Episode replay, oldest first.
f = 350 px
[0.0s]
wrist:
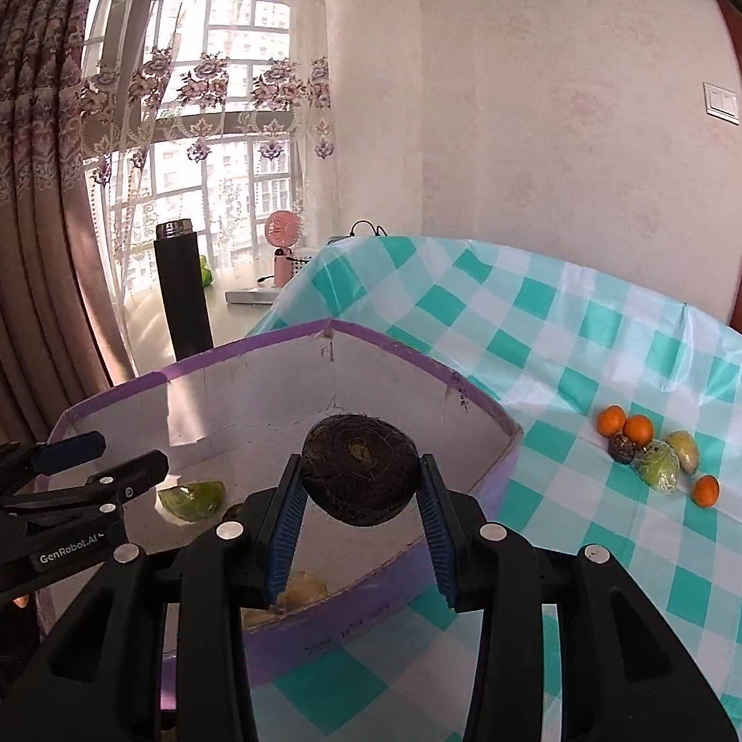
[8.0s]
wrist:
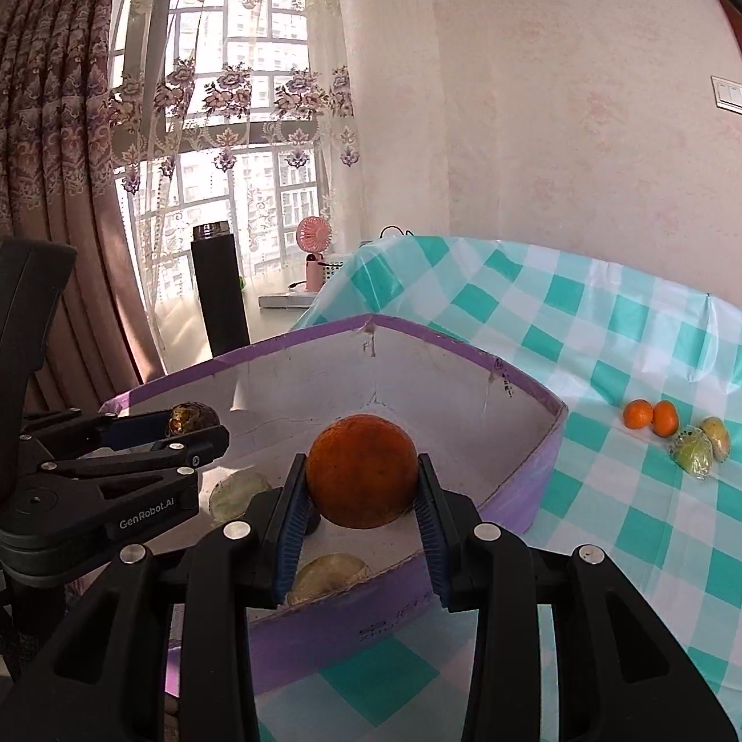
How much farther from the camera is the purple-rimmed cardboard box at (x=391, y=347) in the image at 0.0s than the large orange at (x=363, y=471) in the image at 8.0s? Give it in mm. 226
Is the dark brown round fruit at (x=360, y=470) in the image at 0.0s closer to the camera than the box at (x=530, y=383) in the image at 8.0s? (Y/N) Y
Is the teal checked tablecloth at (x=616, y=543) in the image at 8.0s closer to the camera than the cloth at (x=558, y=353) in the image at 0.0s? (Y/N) Y
